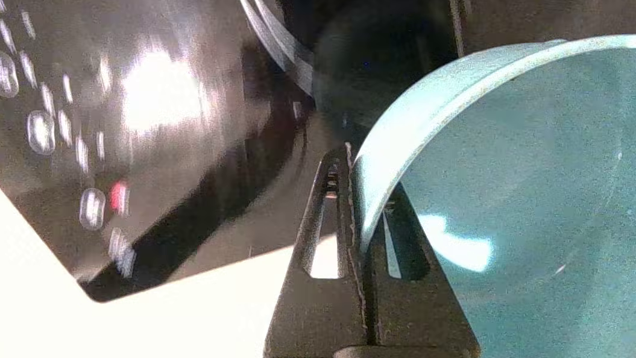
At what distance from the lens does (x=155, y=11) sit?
0.174 m

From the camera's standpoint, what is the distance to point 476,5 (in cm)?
18.5

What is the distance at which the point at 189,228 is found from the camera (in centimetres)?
22.7

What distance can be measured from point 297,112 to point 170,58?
0.066 meters

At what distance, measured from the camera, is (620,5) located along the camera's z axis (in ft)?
0.630

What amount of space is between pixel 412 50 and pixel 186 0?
10.8 centimetres

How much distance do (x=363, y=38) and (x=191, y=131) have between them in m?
0.098

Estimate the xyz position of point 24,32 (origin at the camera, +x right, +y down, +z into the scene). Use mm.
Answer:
(-132, -66, 173)

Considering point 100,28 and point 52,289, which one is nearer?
point 100,28

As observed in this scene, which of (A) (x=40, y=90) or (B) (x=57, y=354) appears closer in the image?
(A) (x=40, y=90)

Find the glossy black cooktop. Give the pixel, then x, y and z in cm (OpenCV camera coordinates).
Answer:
(137, 106), at (-9.0, -3.6, 19.3)

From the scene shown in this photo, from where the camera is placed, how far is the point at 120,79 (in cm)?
18.6

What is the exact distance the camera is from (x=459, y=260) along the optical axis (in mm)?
174

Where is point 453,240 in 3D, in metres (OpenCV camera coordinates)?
(0.060, 0.027, 0.174)

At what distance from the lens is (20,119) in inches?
7.56

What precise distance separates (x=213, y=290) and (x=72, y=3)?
17.8 centimetres

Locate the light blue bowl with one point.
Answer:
(536,210)

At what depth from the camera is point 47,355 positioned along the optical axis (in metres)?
0.272
